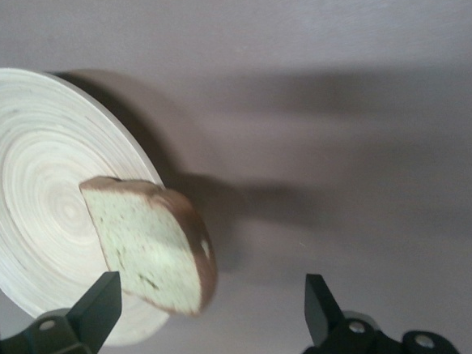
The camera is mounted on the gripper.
Taken left-right from the claw, the plate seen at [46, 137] is located eighteen centimetres left.
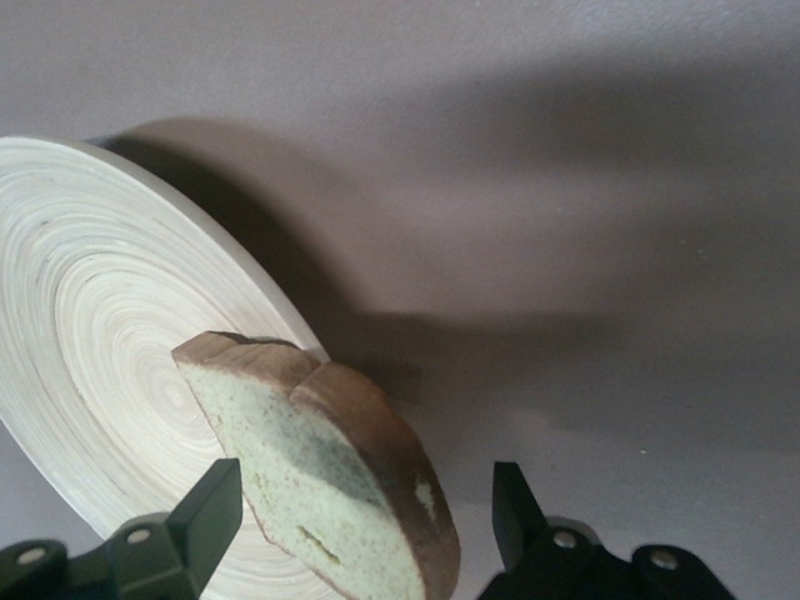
Taken left-right from the claw, the bread is located one centimetre left.
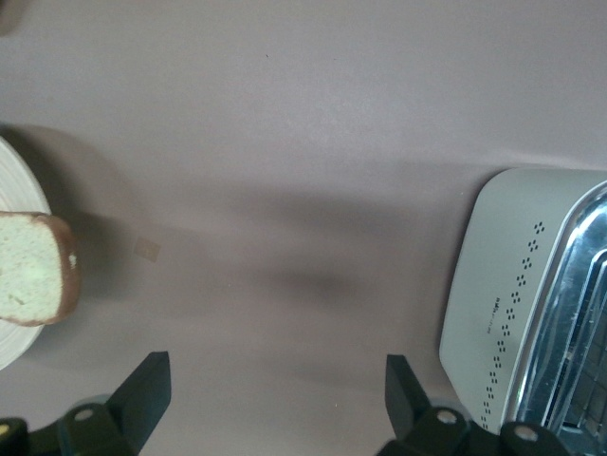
Taken left-right from the claw, the plate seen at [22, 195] is located thirty-two centimetres left.
